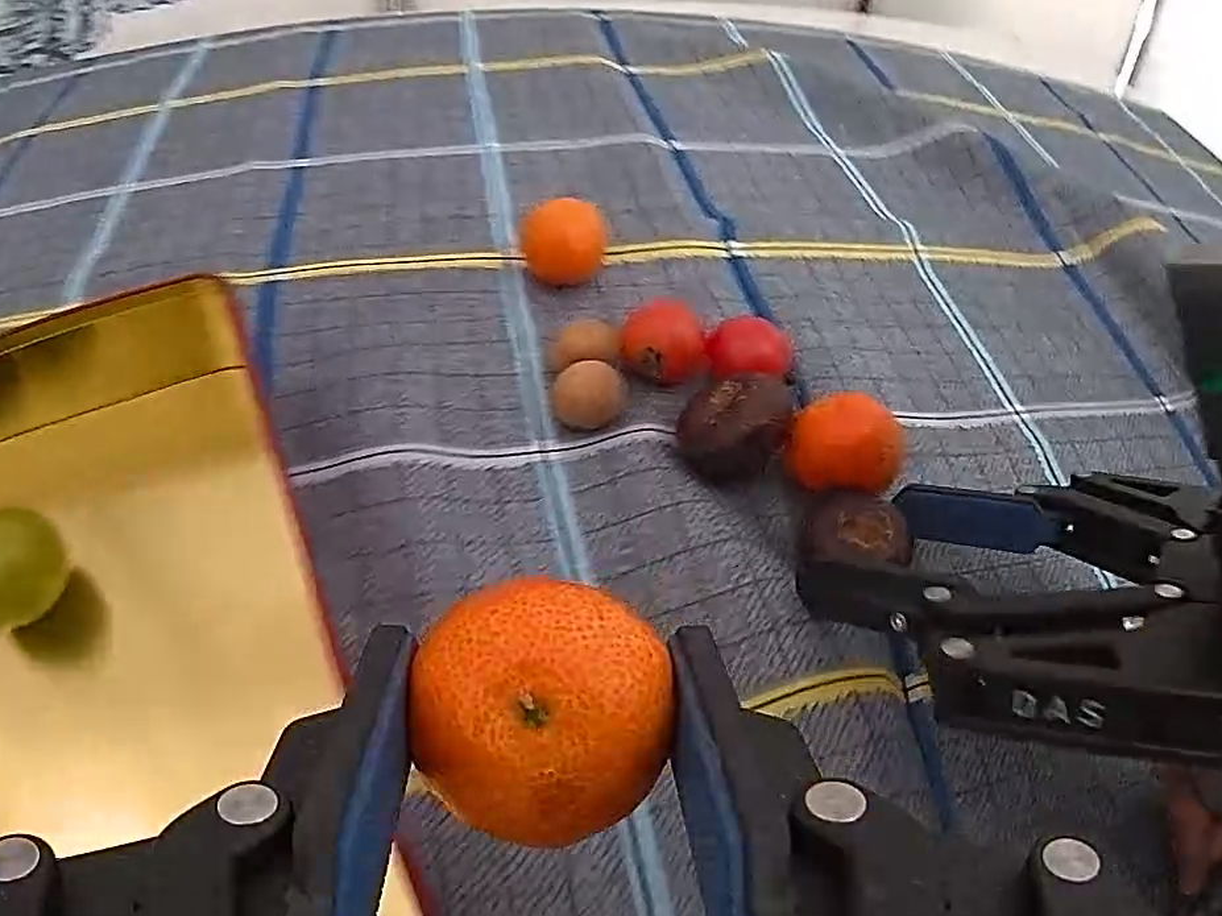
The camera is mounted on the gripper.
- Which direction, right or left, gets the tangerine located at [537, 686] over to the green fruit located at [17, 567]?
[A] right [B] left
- B
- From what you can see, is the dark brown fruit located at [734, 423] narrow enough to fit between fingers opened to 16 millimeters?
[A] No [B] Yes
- A
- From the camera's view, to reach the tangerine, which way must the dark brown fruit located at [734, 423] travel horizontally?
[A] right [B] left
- B
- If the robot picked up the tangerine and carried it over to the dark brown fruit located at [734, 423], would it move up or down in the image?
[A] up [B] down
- A
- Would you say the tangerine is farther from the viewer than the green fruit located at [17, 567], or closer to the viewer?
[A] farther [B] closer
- B
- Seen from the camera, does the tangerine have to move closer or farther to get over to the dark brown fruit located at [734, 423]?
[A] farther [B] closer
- A
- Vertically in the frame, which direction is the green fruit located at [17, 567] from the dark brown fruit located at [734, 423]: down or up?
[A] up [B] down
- B
